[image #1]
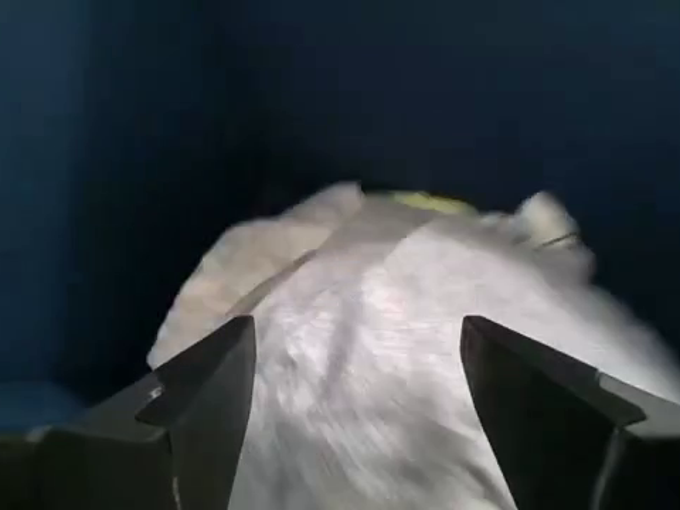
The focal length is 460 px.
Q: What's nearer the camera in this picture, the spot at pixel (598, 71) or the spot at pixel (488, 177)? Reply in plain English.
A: Should be the spot at pixel (598, 71).
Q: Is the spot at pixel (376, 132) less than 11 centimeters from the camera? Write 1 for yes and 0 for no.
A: 0
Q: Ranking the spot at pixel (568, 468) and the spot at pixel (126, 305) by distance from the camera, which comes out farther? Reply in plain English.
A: The spot at pixel (126, 305).
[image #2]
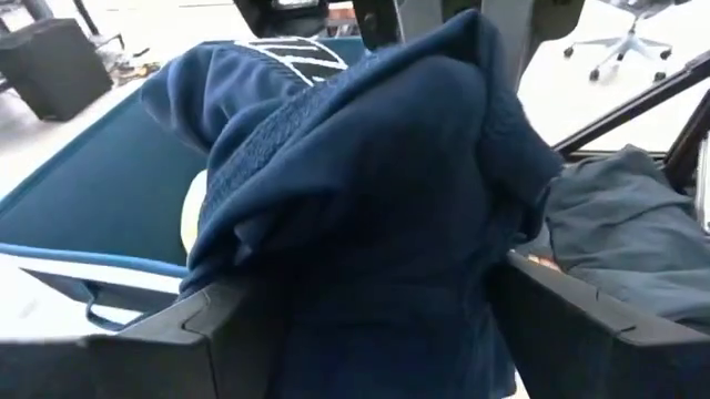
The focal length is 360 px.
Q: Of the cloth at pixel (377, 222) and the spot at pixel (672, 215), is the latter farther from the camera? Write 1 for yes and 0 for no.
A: 1
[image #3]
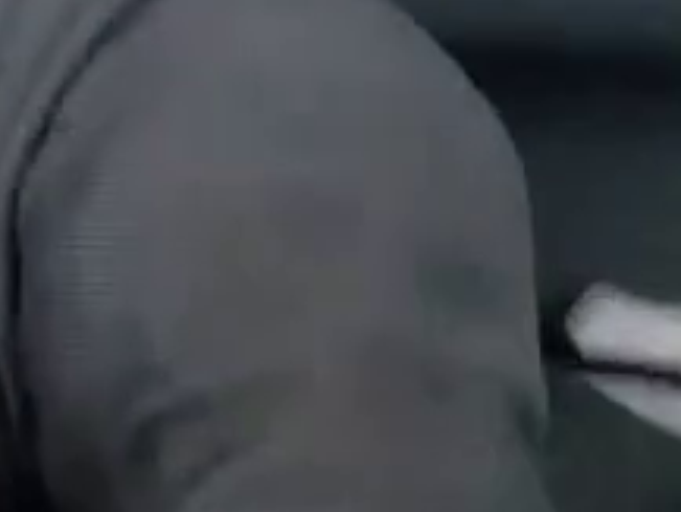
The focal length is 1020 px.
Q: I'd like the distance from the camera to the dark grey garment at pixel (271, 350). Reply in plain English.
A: About 7.5 centimeters.
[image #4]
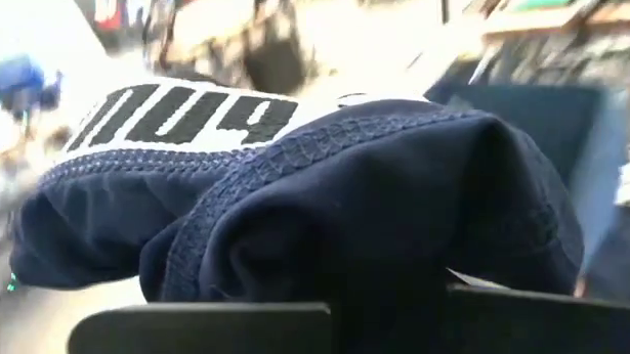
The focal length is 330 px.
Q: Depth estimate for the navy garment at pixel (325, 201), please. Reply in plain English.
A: The camera is 7.3 centimeters from the navy garment at pixel (325, 201).
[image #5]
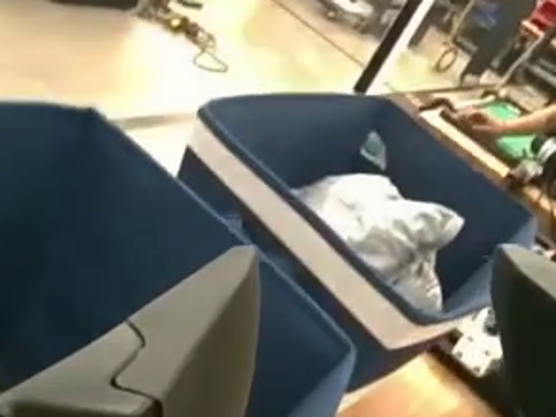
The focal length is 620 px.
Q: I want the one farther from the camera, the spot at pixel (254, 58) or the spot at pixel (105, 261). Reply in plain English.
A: I'd go with the spot at pixel (254, 58).
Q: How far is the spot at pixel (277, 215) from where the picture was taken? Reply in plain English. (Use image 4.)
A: I'd estimate 7.4 centimeters.
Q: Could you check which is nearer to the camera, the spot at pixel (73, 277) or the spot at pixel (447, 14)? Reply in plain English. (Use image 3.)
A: Pretty sure it's the spot at pixel (73, 277).
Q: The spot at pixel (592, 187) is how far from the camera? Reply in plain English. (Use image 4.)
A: The spot at pixel (592, 187) sits about 43.1 centimeters away.
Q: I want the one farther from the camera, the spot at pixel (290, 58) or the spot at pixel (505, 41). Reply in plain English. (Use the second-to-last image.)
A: I'd go with the spot at pixel (290, 58).
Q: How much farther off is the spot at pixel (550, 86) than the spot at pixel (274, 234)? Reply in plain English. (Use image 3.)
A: My estimate is 8.0 centimeters.
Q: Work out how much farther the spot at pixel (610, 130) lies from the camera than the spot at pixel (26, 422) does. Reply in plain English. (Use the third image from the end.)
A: Roughly 8.1 centimeters.
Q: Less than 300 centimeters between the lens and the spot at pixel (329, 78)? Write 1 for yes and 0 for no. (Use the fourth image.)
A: 0
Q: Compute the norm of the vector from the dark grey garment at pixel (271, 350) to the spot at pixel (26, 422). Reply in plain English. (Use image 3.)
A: It comes to 2.3 centimeters.
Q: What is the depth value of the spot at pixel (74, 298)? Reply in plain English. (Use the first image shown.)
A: 26.7 centimeters or so.
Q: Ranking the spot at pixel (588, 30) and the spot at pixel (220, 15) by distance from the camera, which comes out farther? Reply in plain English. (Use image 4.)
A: The spot at pixel (220, 15), I'd say.
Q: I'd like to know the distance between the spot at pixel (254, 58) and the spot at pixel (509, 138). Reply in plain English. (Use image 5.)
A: Around 247.5 centimeters, point to point.
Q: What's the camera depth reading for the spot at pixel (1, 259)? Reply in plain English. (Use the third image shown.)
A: It's roughly 8.3 centimeters from the lens.
